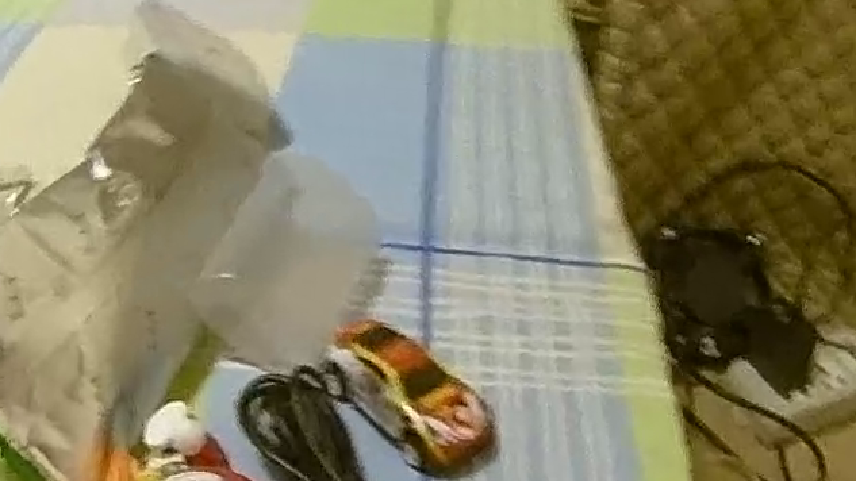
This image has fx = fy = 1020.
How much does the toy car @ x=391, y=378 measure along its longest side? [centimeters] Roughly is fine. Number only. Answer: 7
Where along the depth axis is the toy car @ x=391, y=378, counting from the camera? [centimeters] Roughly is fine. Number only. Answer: 33
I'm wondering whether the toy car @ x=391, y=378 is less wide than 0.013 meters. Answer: no
